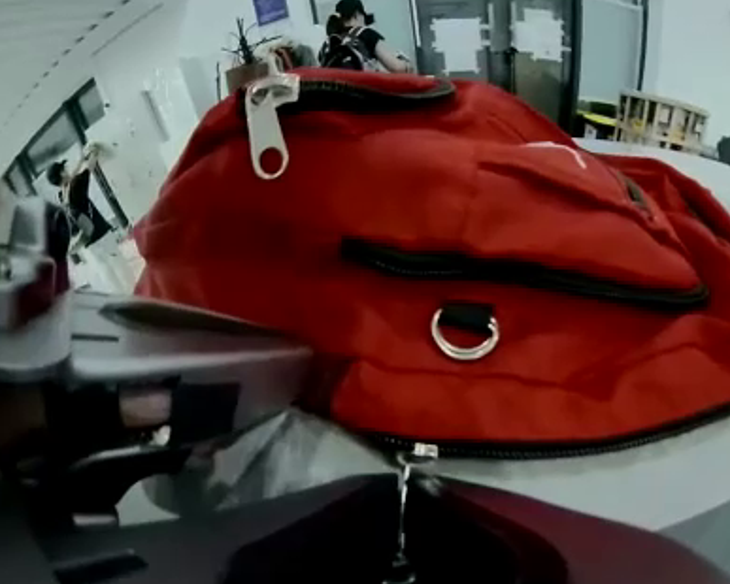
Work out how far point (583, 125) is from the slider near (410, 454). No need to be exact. My estimate is 3966mm.
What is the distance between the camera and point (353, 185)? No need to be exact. Estimated at 116mm.
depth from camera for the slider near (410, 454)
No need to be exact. About 109mm from the camera.
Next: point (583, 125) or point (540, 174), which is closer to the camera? Point (540, 174) sits closer.
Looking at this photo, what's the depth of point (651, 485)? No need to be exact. I'd estimate 67mm.
